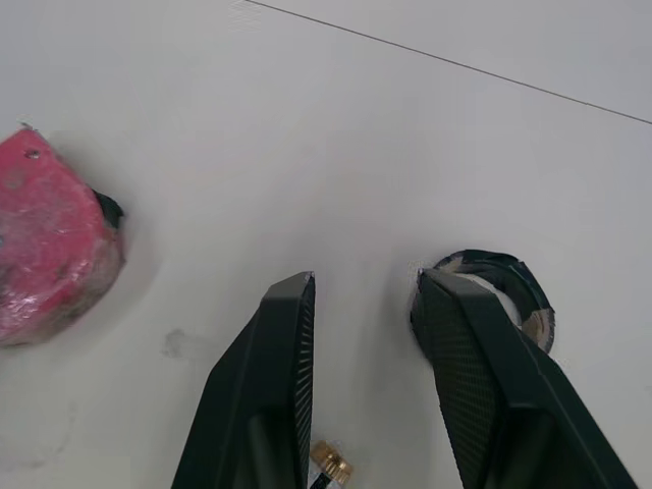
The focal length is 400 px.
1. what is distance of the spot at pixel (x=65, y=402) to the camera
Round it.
5 inches
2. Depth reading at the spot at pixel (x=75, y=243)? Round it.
5 inches
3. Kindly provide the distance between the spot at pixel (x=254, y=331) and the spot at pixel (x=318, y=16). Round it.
7 inches
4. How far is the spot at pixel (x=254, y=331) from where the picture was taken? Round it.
3 inches
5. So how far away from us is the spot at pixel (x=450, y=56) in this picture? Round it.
8 inches
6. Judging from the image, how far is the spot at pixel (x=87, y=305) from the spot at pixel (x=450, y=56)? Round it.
8 inches
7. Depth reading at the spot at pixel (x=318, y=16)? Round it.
8 inches
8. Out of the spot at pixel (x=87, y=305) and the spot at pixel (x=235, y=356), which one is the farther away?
the spot at pixel (x=87, y=305)
